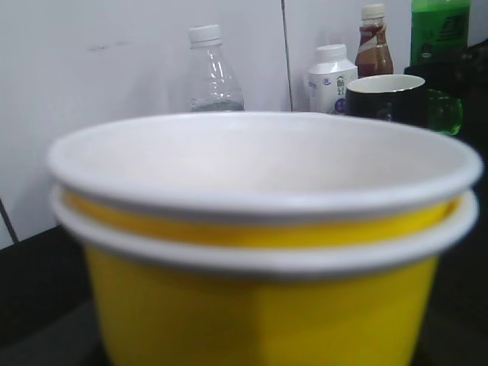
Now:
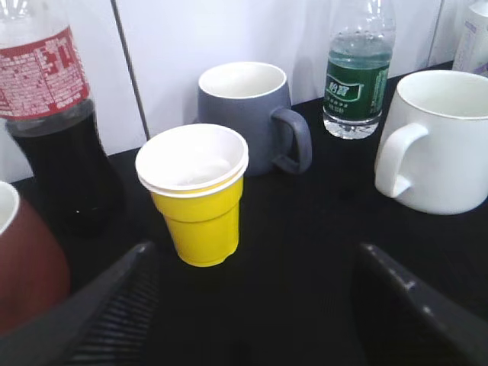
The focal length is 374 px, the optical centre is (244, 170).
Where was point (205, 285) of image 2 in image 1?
out of view
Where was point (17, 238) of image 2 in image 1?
out of view
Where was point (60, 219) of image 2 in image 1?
out of view
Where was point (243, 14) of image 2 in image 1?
[102, 96]
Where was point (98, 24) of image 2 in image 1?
out of view
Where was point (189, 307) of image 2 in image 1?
out of view
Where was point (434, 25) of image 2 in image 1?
[287, 90]
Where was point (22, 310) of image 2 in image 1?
out of view
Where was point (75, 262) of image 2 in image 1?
out of view
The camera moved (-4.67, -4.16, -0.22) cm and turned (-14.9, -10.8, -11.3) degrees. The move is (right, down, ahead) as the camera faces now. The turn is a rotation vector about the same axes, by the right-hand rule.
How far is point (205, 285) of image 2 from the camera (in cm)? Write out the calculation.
Match in image 1: out of view, so can't triangulate
Estimated depth ≈ 25.9 cm
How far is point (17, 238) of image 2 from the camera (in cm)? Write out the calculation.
Match in image 1: out of view, so can't triangulate
Estimated depth ≈ 20.2 cm
